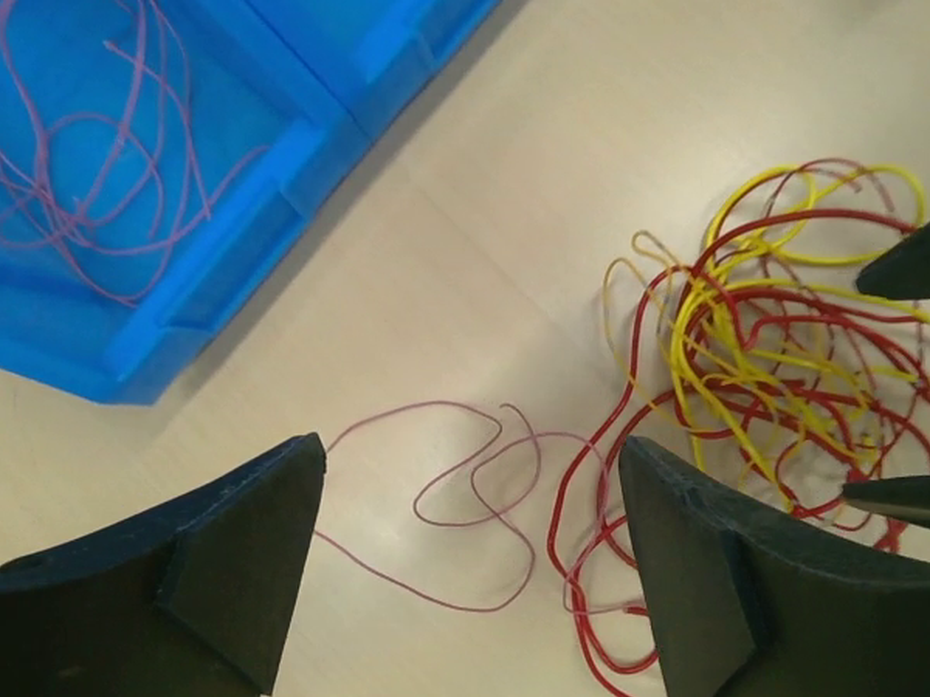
Question: Quick sanity check: is the blue bin @ column 123, row 336 closer than 10 centimeters to the end effector tips?
Answer: No

